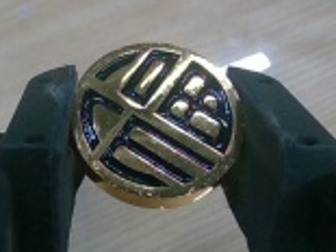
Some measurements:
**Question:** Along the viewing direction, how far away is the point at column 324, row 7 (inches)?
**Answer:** The distance between the lens and the point at column 324, row 7 is 8.2 inches.

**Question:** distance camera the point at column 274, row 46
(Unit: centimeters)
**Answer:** The distance from the camera to the point at column 274, row 46 is 19.7 centimeters.

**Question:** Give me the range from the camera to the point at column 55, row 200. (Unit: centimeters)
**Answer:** Looking through the camera, the point at column 55, row 200 is about 7.5 centimeters away.

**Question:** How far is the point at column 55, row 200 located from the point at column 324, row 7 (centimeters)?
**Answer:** As the crow flies, the point at column 55, row 200 to the point at column 324, row 7 is 17.1 centimeters.

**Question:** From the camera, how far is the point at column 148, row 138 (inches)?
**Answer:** From the viewpoint of this photo, the point at column 148, row 138 is 3.5 inches away.

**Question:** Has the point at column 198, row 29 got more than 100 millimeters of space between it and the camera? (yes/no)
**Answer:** Yes.

